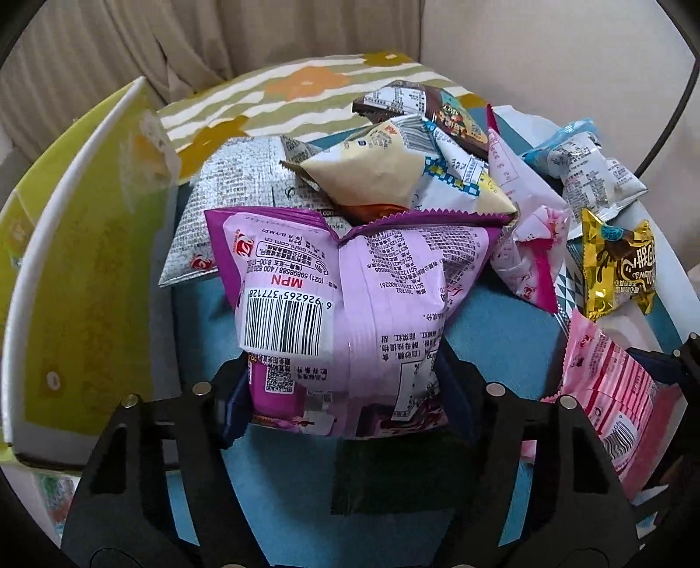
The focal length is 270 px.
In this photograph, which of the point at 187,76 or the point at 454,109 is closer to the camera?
the point at 454,109

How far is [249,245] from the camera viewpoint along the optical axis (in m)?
0.091

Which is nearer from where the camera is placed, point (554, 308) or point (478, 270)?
point (478, 270)

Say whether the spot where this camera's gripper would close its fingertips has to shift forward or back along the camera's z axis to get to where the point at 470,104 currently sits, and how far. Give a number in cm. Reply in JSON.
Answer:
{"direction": "forward", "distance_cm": 47.2}

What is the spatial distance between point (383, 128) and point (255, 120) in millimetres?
650

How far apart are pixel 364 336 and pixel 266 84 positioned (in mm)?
967

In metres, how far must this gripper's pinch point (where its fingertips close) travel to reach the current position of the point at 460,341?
0.064

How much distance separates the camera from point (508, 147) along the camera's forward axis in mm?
120

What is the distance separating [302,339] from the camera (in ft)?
0.252

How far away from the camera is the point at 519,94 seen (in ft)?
1.889

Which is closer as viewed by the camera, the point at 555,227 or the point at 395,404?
the point at 395,404

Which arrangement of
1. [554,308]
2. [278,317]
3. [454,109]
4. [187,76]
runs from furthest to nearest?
1. [187,76]
2. [454,109]
3. [554,308]
4. [278,317]

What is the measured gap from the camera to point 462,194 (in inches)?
4.47

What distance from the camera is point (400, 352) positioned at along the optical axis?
0.263ft

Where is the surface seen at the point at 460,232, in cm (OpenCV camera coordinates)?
(4.5, -1.6, 10.2)

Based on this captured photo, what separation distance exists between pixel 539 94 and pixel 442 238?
0.823 metres

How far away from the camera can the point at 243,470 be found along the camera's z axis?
4.17 inches

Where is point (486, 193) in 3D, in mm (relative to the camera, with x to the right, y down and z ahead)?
(63, -36, 109)

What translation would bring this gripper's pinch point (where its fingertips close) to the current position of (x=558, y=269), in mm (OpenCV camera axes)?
(140, -36, 10)

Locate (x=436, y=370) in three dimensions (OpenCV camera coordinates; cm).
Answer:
(3.1, 3.6, 8.9)

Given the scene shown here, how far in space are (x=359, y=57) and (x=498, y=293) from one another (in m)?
1.131

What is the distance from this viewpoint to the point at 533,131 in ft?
0.839

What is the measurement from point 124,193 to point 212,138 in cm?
63.2

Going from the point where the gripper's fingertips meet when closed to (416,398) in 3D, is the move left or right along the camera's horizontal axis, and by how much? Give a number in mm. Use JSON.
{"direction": "right", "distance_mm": 24}

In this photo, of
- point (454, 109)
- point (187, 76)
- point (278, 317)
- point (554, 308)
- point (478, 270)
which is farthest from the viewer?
point (187, 76)

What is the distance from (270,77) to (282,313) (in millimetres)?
1011

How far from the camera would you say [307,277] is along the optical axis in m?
0.086
